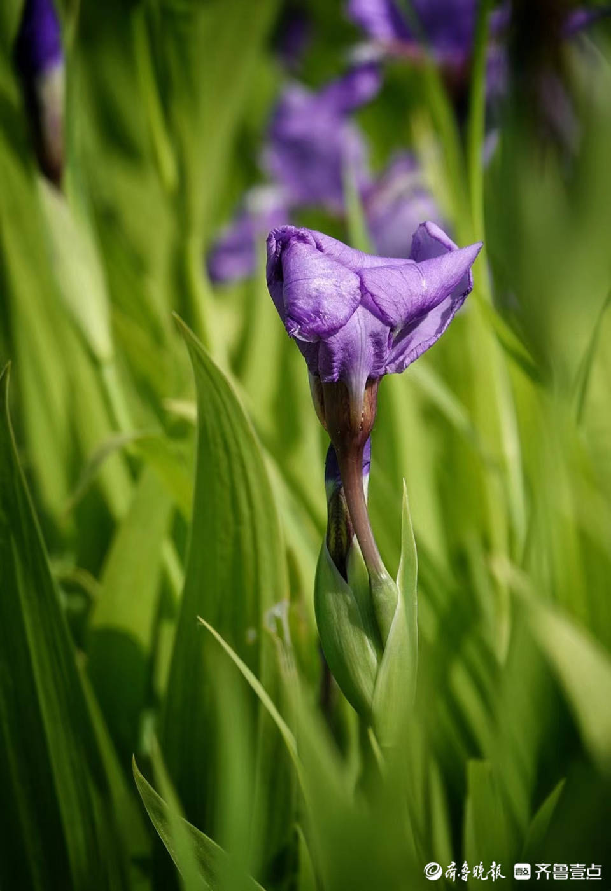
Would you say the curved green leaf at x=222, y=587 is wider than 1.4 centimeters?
yep

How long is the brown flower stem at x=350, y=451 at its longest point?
Around 5.7 centimeters, longest side.

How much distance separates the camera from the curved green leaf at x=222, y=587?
29.1 centimeters.

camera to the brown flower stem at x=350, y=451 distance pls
Close to 23.5 centimeters.

